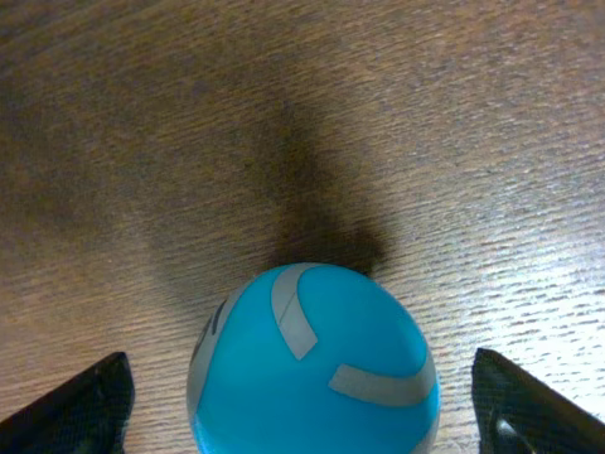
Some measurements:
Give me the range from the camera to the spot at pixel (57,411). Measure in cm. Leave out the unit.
6.5
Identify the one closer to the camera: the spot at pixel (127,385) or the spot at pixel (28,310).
spot at pixel (127,385)
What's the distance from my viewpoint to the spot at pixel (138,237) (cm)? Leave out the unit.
12.9
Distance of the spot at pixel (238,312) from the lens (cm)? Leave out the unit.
8.9
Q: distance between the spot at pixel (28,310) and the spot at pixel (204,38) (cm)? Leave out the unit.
11.0
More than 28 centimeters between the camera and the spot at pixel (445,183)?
No.
